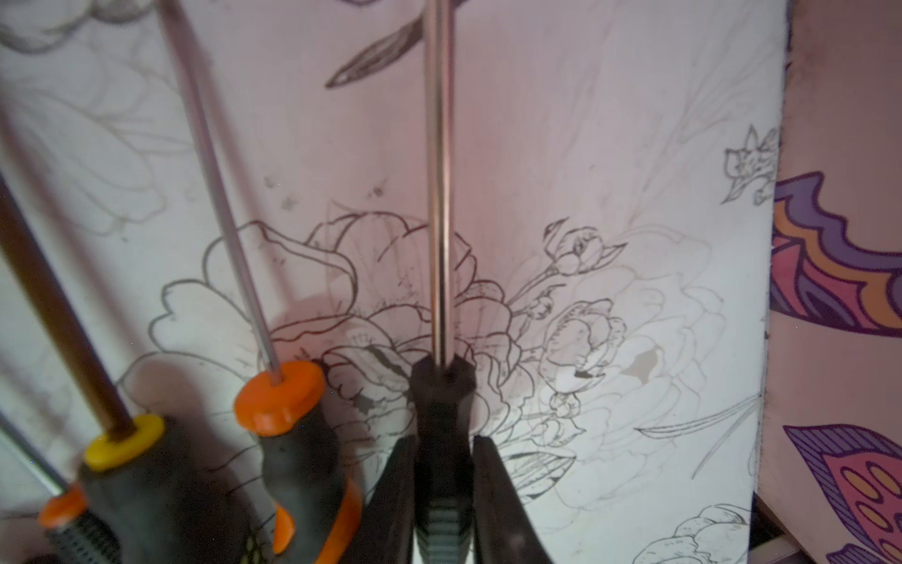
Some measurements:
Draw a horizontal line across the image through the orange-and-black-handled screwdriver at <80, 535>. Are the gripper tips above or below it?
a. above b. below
a.
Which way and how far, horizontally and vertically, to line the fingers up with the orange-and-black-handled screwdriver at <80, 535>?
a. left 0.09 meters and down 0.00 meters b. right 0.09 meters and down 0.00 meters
a.
